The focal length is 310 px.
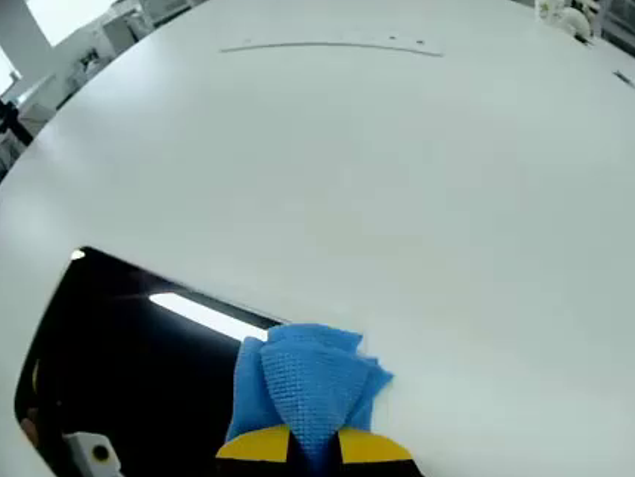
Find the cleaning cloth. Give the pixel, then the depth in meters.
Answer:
(307, 377), 0.099 meters

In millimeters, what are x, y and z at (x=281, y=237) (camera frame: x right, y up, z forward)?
(-20, 1, 176)

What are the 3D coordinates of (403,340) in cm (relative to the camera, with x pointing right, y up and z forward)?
(4.1, -4.6, 13.5)

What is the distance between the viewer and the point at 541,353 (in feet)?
0.392

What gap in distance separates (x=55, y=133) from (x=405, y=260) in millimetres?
607

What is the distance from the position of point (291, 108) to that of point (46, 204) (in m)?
0.299

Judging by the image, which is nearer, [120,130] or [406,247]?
[406,247]

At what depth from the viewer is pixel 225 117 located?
0.852 feet

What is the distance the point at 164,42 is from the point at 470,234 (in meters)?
0.688

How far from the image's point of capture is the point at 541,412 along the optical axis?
103mm

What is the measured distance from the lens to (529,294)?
0.450ft

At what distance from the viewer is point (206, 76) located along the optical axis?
1.083 feet

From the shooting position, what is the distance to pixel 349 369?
4.18 inches

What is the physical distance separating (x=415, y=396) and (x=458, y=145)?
169 millimetres

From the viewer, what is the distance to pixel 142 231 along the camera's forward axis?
0.200 metres

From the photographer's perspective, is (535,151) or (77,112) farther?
(77,112)

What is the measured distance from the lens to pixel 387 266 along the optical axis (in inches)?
6.19
